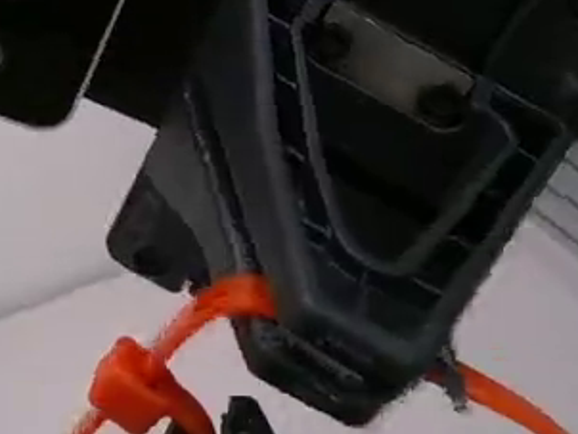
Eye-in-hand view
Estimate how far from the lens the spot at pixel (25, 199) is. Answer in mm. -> Maybe 877 millimetres.
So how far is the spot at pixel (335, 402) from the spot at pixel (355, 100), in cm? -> I'd say 6.4 centimetres.
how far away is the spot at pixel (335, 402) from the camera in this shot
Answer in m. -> The spot at pixel (335, 402) sits about 0.077 metres away.
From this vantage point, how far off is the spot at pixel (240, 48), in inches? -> Depth: 4.6 inches.
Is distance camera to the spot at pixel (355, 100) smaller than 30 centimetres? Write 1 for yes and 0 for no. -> 1
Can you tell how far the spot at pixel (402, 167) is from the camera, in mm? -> 131 millimetres, roughly.
